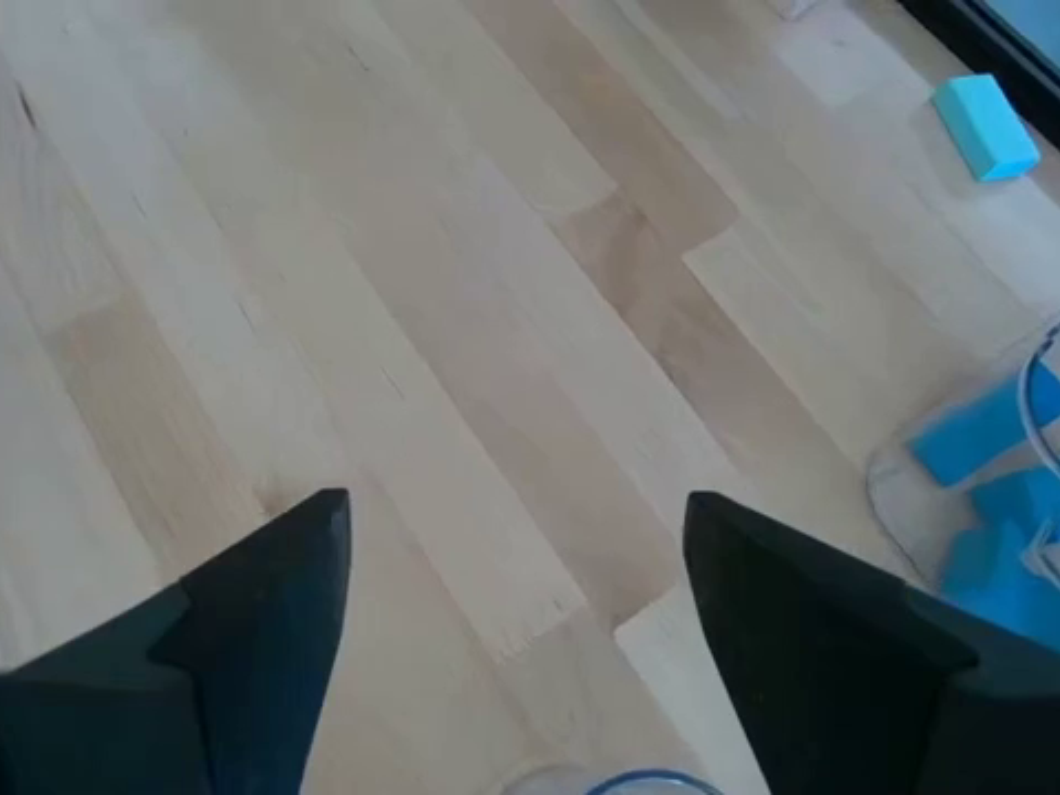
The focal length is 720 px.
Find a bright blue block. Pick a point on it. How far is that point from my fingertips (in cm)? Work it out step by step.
Where the fingertips would meet: pixel (532, 520), depth ≈ 10.9 cm
Bright blue block: pixel (997, 144), depth ≈ 38.3 cm
Forward = object depth - fingertip depth = 38.3 - 10.9 = 27.4 cm
Right of the fingertips ≈ 27.9 cm
Down from the fingertips ≈ -15.6 cm
Total distance = sqrt(forward^2 + right^2 + down^2) = sqrt(27.4^2 + 27.9^2 + (-15.6)^2) = 42.1 cm
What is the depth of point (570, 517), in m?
0.307
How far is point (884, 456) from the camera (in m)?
0.328
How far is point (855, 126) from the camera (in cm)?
40.0
